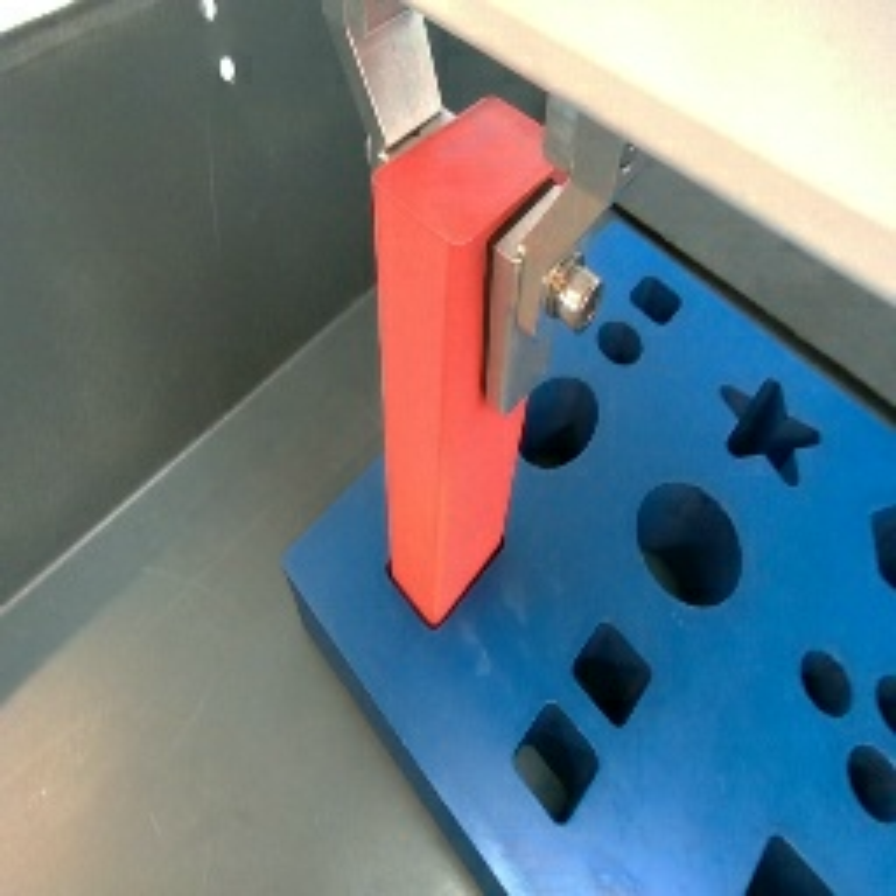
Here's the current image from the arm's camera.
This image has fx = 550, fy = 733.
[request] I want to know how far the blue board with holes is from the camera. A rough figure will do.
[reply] 20 cm
